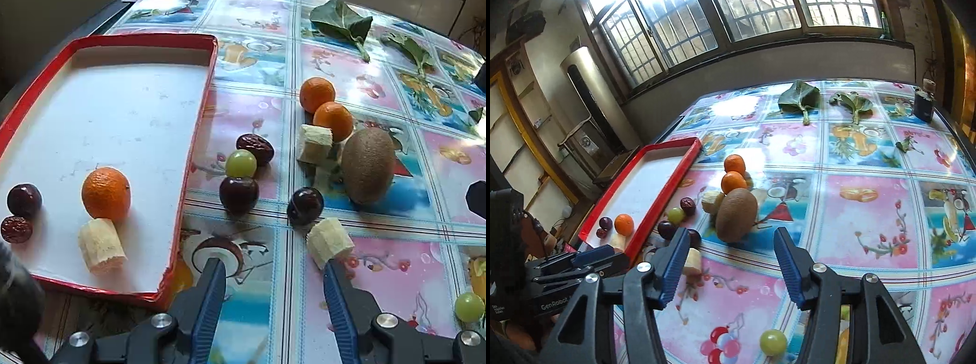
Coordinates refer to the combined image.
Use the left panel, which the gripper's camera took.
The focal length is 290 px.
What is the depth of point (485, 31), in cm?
101.5
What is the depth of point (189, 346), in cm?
6.9
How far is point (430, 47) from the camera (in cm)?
46.3
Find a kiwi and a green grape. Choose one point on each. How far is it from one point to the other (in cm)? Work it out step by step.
Kiwi: at (368, 165), depth ≈ 20.0 cm
Green grape: at (241, 163), depth ≈ 20.4 cm
Gap in the image plane ≈ 9.1 cm
Depth gap = 20.4 - 20.0 = 0.4 cm
Total distance = √(gap in the image plane² + depth gap²) = √(9.1² + 0.4²) = 9.1 cm
